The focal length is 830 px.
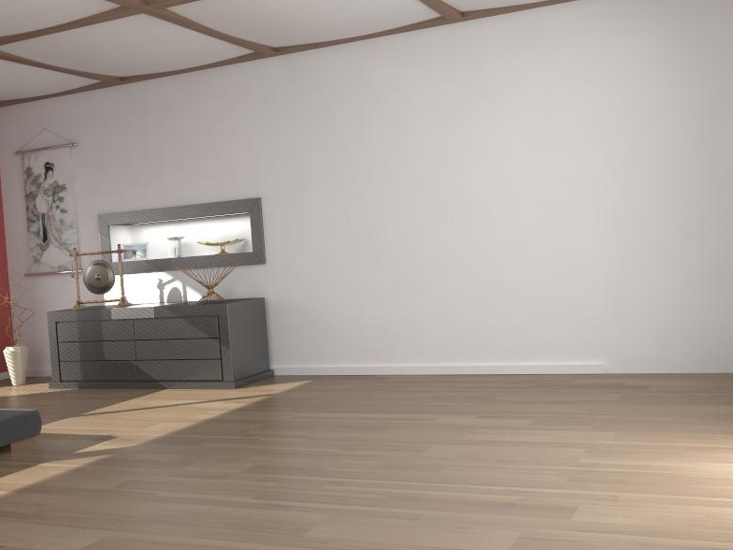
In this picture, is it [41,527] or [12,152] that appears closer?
[41,527]

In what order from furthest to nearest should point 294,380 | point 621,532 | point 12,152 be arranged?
point 12,152
point 294,380
point 621,532

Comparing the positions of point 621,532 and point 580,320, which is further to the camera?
point 580,320

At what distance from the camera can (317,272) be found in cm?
620

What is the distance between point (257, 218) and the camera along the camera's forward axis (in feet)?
20.9

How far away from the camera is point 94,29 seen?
5018 millimetres

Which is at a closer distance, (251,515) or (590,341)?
(251,515)

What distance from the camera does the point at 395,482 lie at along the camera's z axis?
10.7 feet

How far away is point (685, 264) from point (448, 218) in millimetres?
1584

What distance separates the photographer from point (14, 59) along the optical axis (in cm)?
560

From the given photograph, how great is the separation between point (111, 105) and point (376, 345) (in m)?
3.05

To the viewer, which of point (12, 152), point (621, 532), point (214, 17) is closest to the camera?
point (621, 532)

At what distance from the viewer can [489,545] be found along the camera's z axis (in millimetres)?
2514

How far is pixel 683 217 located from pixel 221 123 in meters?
3.50

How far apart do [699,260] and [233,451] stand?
3047 millimetres

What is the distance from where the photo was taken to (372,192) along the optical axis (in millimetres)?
5974

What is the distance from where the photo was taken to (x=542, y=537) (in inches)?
100

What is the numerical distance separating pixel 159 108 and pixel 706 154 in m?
4.17

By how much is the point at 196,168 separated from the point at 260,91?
826mm

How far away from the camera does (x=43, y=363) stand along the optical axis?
7.41 m

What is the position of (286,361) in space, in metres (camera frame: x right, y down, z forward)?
(-0.61, 0.66, 6.36)

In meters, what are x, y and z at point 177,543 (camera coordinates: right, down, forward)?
(-0.62, 0.88, 2.75)

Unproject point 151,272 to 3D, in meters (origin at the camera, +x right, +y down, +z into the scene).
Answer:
(-1.76, -0.02, 6.85)
